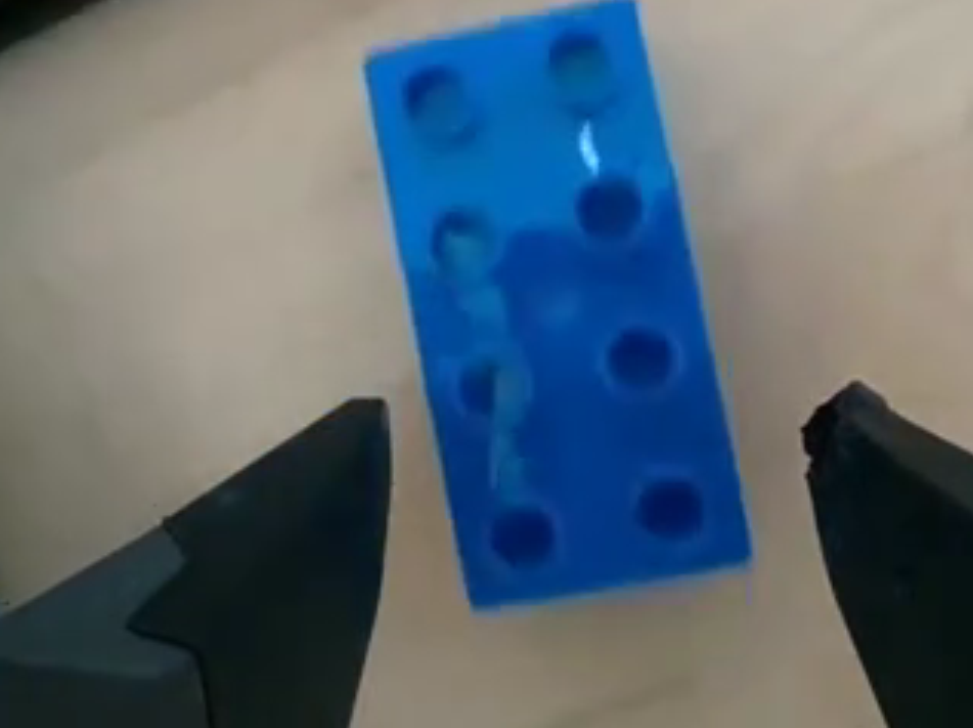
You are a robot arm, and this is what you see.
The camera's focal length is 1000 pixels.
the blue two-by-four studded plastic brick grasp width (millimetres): 32
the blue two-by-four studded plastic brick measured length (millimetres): 65
